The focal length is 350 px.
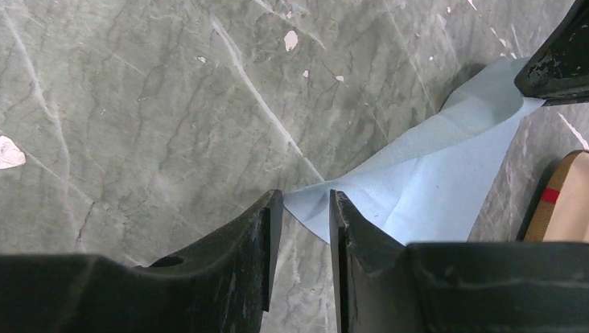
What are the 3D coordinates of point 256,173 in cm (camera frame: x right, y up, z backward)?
(-1.6, -0.3, -15.0)

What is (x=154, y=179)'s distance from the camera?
0.439 ft

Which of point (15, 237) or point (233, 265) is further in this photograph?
point (15, 237)

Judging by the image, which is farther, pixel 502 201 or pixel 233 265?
pixel 502 201

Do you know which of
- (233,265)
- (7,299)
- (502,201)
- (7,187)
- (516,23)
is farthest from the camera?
(502,201)

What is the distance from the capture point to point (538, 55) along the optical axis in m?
0.13

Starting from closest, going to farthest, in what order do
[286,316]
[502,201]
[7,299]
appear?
1. [7,299]
2. [286,316]
3. [502,201]

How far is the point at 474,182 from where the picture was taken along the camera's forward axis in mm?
210

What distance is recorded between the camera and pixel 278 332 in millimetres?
167

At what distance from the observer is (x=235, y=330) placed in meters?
0.08

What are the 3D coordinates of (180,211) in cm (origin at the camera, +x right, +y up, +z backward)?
(-4.4, -1.7, -14.0)

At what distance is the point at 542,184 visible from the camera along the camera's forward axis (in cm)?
24.3

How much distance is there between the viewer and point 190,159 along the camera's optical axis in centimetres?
13.8

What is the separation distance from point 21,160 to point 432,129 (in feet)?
0.53

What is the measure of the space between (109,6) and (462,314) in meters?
0.14

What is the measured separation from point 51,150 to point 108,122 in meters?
0.02

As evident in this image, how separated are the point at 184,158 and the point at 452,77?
0.486ft

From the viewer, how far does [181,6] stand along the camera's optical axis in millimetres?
128

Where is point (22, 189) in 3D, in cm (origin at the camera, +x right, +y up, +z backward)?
(-8.7, -0.7, -11.8)

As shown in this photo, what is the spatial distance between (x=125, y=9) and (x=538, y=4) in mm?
240

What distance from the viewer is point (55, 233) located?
0.12m

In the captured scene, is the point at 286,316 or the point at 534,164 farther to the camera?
the point at 534,164

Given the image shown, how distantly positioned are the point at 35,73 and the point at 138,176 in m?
0.04
